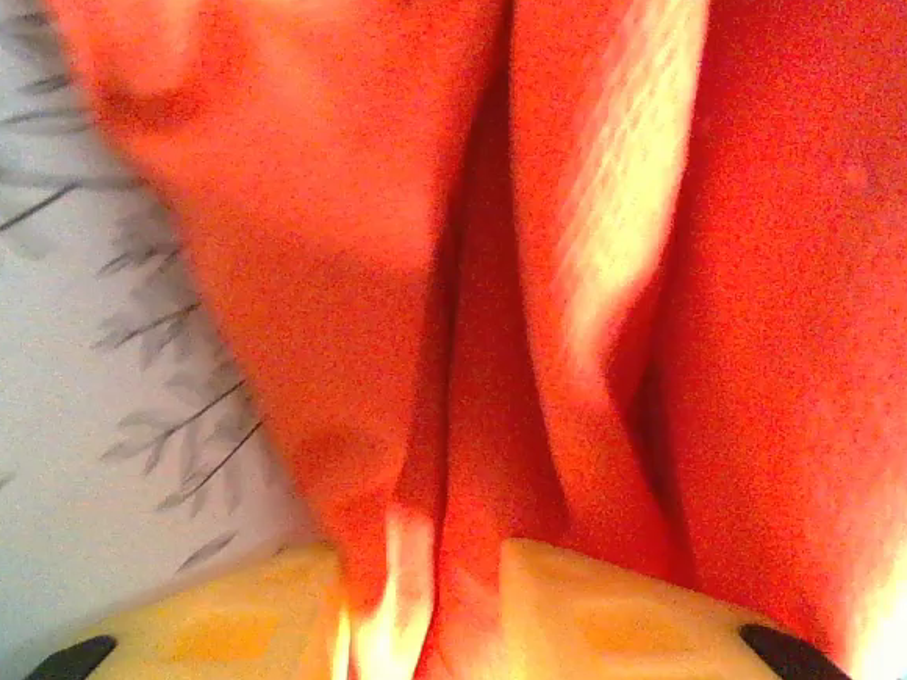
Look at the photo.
1. fingers -> the orange cloth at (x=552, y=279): lateral, vertical, depth?
14 mm right / 48 mm up / 4 mm back
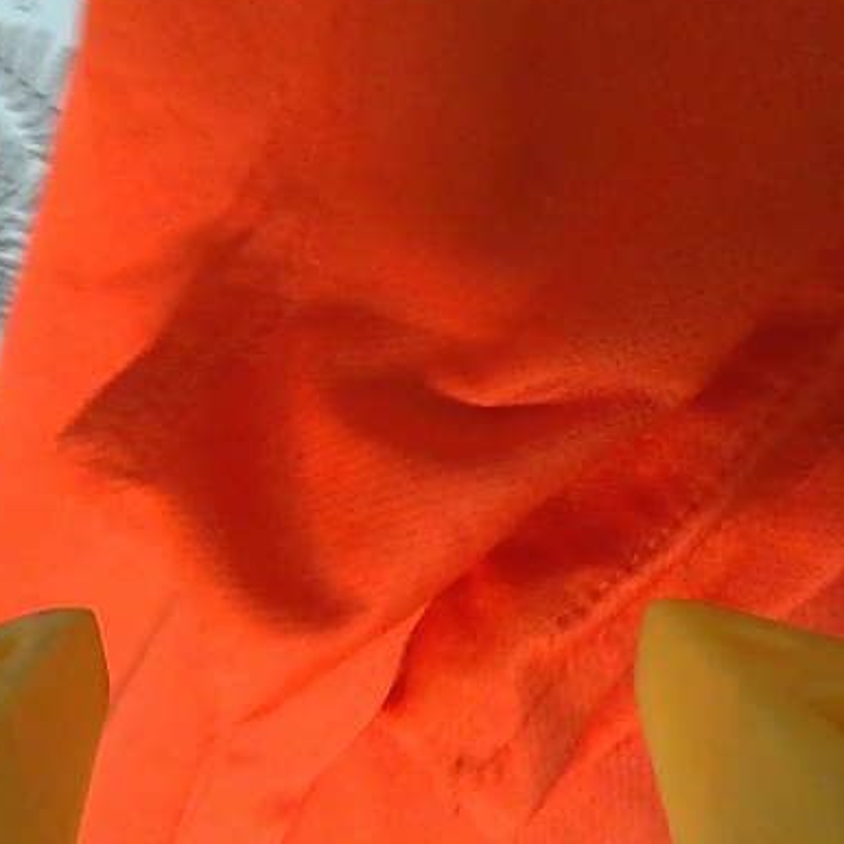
2. fingers -> the orange cloth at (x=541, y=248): lateral, vertical, depth?
27 mm right / 26 mm up / 54 mm forward
